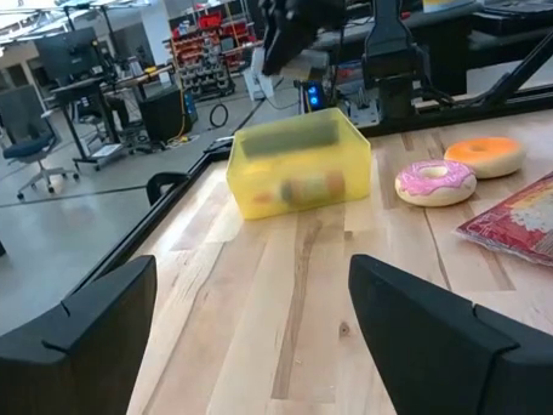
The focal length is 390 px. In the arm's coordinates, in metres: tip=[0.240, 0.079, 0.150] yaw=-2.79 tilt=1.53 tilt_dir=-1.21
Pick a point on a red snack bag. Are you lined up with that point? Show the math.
Red snack bag: at (543, 226)
Where the gripper would land if it went straight down: below the image
Offset right in the image: about 0.232 m
Offset up in the image: about 0.203 m
Image right, in the arm's axes = (cos(yaw), sin(yaw)) = (cos(-2.79), sin(-2.79)) = (-0.939, -0.344)
Image up, in the arm's axes = (-sin(yaw), cos(yaw)) = (0.344, -0.939)
Move = offset right * image right + offset up * image up = 0.232 * (-0.939, -0.344) + 0.203 * (0.344, -0.939) = (-0.148, -0.270) m
New position = tip + move = (0.240, 0.079) + (-0.148, -0.270) = (0.092, -0.191) m
Length of the move = sqrt((-0.148)^2 + (-0.270)^2) = 0.308 m
Lined up (within 0.02 m)? 0.308 >= 0.02, so no
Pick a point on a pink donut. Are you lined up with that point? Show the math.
Pink donut: at (435, 183)
Where the gripper would land if it went straight down: below the image
Offset right in the image: about 0.197 m
Offset up in the image: about 0.313 m
Image right, in the arm's axes = (cos(yaw), sin(yaw)) = (cos(-2.79), sin(-2.79)) = (-0.939, -0.344)
Image up, in the arm's axes = (-sin(yaw), cos(yaw)) = (0.344, -0.939)
Move = offset right * image right + offset up * image up = 0.197 * (-0.939, -0.344) + 0.313 * (0.344, -0.939) = (-0.077, -0.362) m
New position = tip + move = (0.240, 0.079) + (-0.077, -0.362) = (0.163, -0.283) m
Length of the move = sqrt((-0.077)^2 + (-0.362)^2) = 0.370 m
Lined up (within 0.02 m)? 0.370 >= 0.02, so no
